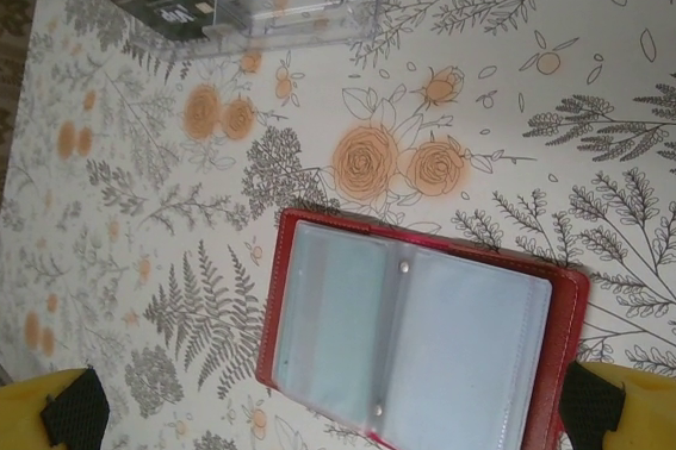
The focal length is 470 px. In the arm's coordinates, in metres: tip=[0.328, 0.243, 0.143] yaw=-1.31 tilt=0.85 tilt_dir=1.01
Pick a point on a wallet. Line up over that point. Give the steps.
Wallet: at (433, 344)
Spot straight below the gripper: (510, 330)
Error right in the picture ≈ -0.035 m
Error up in the picture ≈ -0.008 m
Picture right, in the arm's axes = (cos(yaw), sin(yaw)) = (cos(-1.31), sin(-1.31)) = (0.258, -0.966)
Picture up, in the arm's axes = (-sin(yaw), cos(yaw)) = (0.966, 0.258)
Move = error right × picture right + error up × picture up = -0.035 × (0.258, -0.966) + (-0.008) × (0.966, 0.258) = (-0.017, 0.032) m
Goal = tip + move = (0.328, 0.243) + (-0.017, 0.032) = (0.311, 0.275) m
Length of the move = √((-0.017)² + 0.032²) = 0.036 m
Lined up before moving (within 0.02 m)? 0.036 ≥ 0.02, so no
